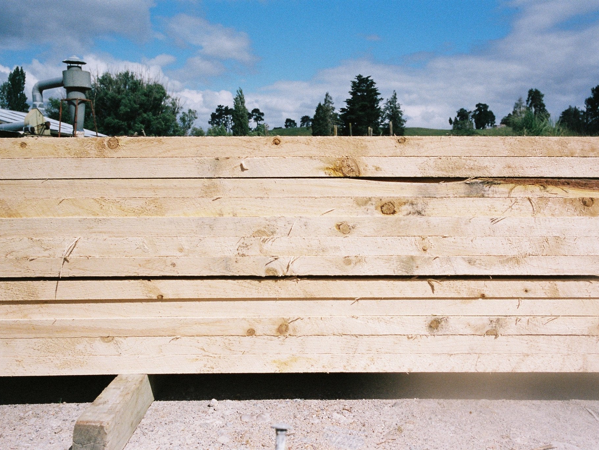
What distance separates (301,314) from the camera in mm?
2469

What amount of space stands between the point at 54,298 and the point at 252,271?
1129mm

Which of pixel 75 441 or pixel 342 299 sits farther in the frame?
pixel 342 299

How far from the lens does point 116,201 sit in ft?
8.07

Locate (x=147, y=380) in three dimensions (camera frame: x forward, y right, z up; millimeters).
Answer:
(2525, -881, -898)

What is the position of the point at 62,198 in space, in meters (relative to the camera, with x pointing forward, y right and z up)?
(2.47, -1.33, 0.15)

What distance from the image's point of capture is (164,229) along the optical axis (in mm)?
2420

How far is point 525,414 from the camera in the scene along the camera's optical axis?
253 cm

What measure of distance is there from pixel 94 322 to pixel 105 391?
0.38 m

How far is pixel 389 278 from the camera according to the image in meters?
2.45

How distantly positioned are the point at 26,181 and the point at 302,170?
1.57 meters

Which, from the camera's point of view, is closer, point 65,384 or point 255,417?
point 255,417

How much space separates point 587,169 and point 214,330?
2.32m

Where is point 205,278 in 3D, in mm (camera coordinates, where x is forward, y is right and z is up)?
(2465, -532, -304)

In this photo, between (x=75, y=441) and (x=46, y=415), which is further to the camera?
(x=46, y=415)

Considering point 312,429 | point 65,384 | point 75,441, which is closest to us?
point 75,441

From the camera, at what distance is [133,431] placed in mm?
2355

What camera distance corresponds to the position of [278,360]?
250 cm

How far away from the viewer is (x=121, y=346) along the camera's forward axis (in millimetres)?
2491

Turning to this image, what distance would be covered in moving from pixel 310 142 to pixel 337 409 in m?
1.60

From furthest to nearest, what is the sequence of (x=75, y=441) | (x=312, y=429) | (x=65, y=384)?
(x=65, y=384)
(x=312, y=429)
(x=75, y=441)

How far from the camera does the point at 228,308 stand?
8.12 feet

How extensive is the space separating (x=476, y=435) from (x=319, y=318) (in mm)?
1056
